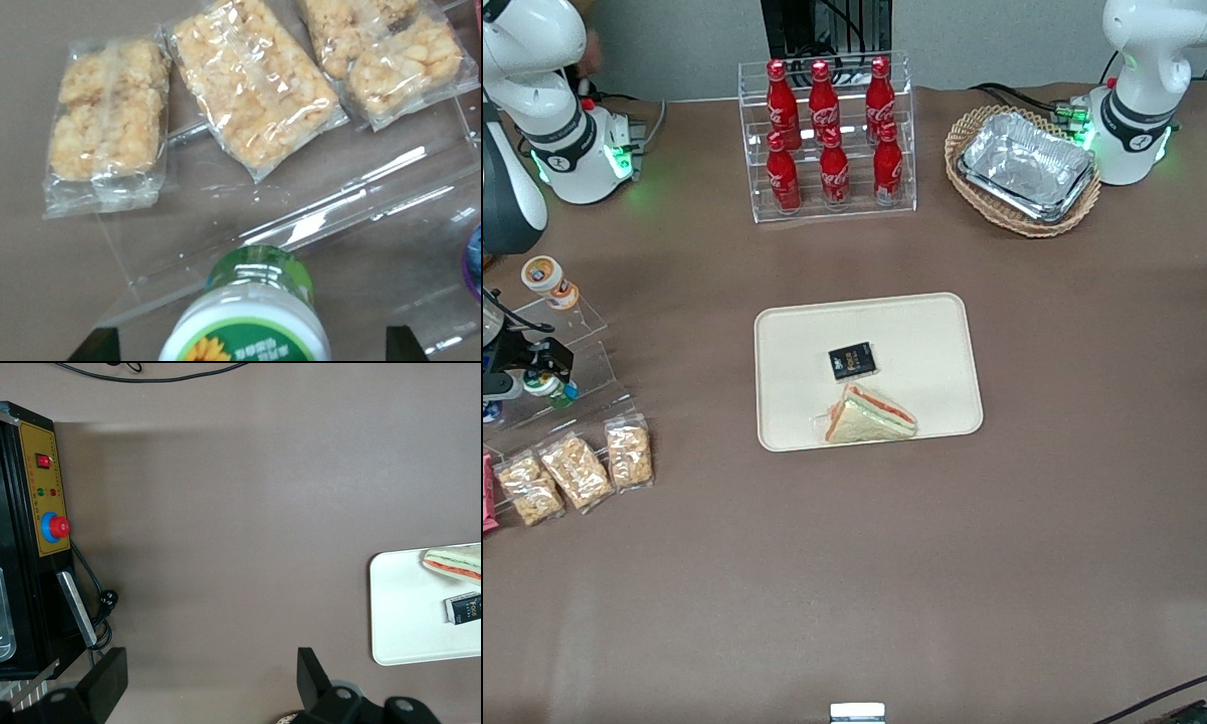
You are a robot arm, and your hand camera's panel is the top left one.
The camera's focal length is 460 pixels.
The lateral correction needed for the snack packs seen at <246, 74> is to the left.
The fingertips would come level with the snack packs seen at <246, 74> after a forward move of 12.4 cm.
